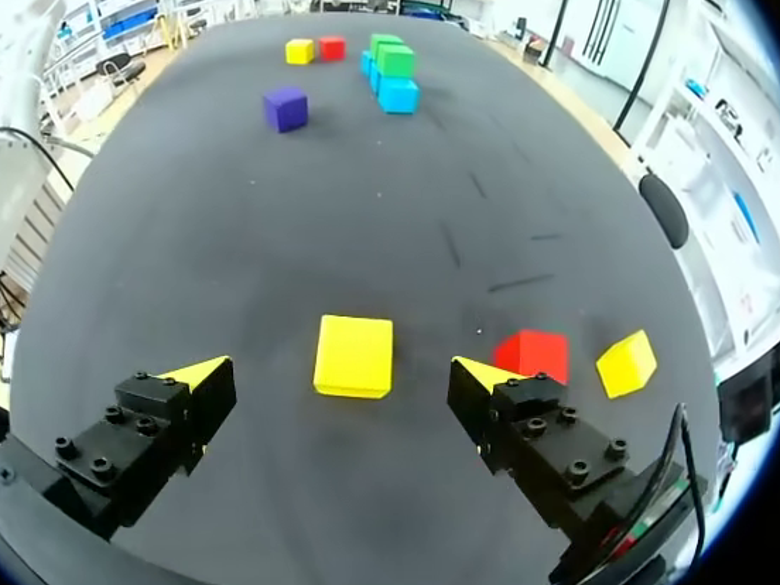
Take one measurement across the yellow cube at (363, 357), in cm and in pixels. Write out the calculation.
Physical size ≈ 3.0 cm
Opposite edges: (317, 354), (391, 360)
Apparent size = √((391 − 317)² + (360 − 354)²) = 74 px
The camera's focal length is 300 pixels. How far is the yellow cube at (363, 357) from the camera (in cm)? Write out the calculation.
Depth = focal length × physical size / apparent size = 300 × 3.0 / 74 = 12.2 cm
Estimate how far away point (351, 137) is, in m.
0.244
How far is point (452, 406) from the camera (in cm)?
9.7
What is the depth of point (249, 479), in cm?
10.5
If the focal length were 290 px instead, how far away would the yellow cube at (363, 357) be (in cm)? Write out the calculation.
Depth = focal length × physical size / apparent size = 290 × 3.0 / 74 = 11.8 cm
